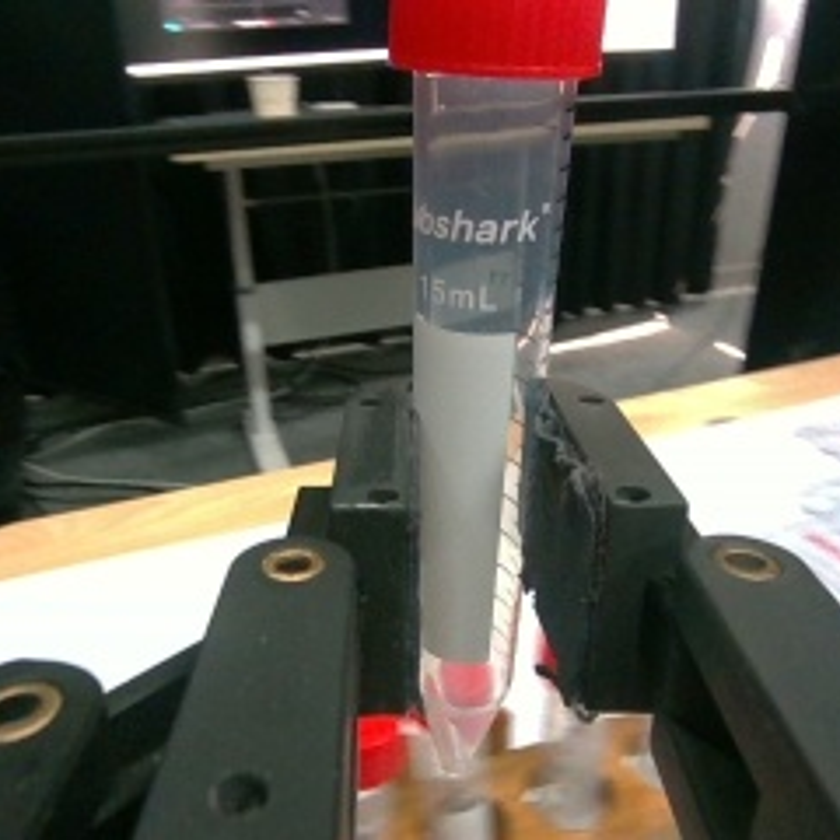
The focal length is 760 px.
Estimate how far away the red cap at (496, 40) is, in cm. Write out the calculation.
Actual size ≈ 1.9 cm
Opposite edges: (390, 40), (600, 40)
Apparent size = 600 - 390 = 210 px
Distance = focal length × actual size / apparent size = 760 × 1.9 / 210 = 6.9 cm
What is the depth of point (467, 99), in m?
0.068
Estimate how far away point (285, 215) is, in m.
1.974
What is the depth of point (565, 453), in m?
0.082
